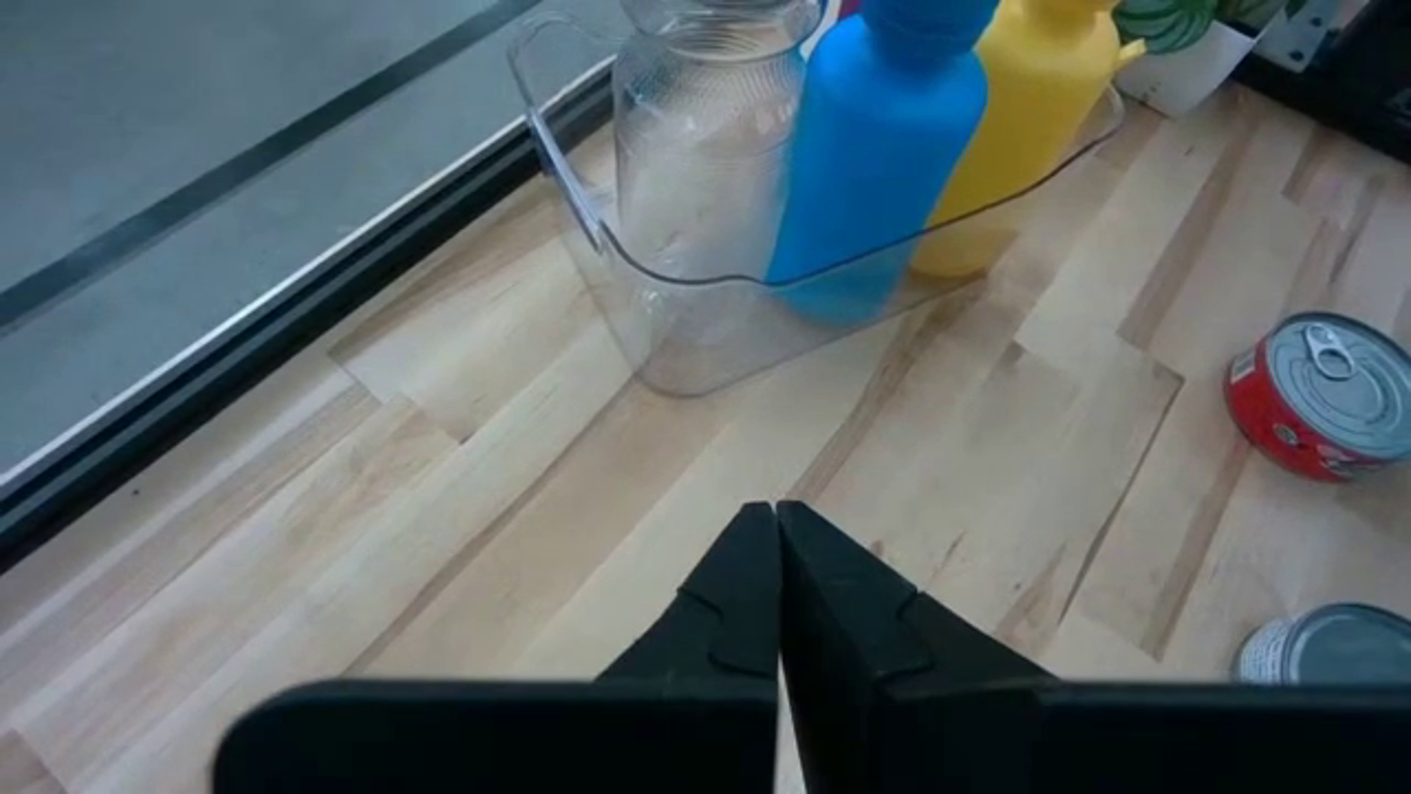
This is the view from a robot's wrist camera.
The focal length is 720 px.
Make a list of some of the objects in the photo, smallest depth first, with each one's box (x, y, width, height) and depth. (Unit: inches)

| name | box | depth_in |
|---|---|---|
| clear ribbed pitcher | [613, 0, 209, 278] | 9.1 |
| blue bottle | [765, 0, 232, 324] | 10.4 |
| yellow bottle | [913, 0, 231, 276] | 11.2 |
| red tin can | [1224, 313, 187, 170] | 13.8 |
| clear plastic bin | [509, 13, 613, 384] | 14.6 |

